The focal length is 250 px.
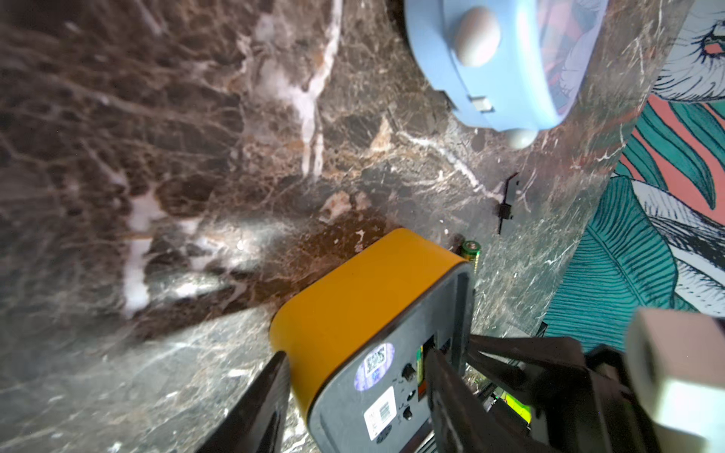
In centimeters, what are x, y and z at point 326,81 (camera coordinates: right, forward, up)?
(-1.1, 9.3, 4.7)

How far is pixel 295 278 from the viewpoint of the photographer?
11.6 cm

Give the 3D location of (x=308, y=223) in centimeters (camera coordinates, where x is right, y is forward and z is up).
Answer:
(-2.0, 11.0, -0.1)

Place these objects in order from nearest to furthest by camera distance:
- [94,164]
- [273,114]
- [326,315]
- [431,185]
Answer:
[94,164], [273,114], [326,315], [431,185]

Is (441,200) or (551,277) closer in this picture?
(441,200)

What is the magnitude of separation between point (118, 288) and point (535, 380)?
237mm

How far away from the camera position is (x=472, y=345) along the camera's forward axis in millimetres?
181

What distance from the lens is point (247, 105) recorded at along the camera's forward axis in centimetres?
8.0

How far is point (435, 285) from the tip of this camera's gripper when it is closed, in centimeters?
4.5

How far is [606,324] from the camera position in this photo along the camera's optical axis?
0.560m

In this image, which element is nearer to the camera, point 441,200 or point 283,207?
point 283,207

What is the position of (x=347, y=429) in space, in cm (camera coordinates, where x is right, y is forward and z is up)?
(-0.4, 11.4, -8.8)

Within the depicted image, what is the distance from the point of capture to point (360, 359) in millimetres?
98

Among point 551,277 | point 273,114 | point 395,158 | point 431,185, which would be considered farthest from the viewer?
point 551,277

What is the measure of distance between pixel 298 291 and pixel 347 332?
32 mm

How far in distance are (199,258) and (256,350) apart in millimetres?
53

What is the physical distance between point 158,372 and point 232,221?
5.9 centimetres

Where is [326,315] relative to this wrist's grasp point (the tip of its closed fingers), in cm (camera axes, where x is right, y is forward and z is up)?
(-1.3, 1.1, 1.3)

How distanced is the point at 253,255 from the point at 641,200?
0.728 m

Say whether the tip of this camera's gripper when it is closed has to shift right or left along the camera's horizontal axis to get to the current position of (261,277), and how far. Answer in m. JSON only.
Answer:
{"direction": "left", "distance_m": 0.039}

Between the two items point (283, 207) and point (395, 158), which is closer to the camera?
point (283, 207)

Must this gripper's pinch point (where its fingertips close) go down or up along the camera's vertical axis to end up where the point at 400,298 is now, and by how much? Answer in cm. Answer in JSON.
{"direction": "up", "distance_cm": 1.9}

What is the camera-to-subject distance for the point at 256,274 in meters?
0.103

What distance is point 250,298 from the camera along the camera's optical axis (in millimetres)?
105

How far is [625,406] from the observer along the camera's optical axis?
0.139 m

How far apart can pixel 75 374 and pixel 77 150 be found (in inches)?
2.56

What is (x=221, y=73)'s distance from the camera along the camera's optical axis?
7.3 centimetres
